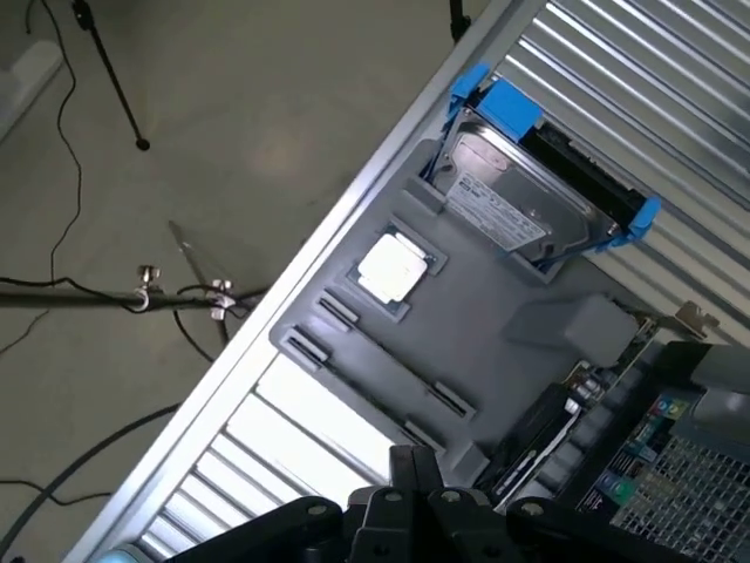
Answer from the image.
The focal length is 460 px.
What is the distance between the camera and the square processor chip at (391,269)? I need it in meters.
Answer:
0.351 meters
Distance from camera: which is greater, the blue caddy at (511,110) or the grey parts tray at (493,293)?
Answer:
The grey parts tray
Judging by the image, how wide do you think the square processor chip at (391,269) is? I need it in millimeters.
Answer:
43 millimeters
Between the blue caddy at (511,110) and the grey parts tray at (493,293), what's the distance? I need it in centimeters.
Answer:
17.5 centimeters
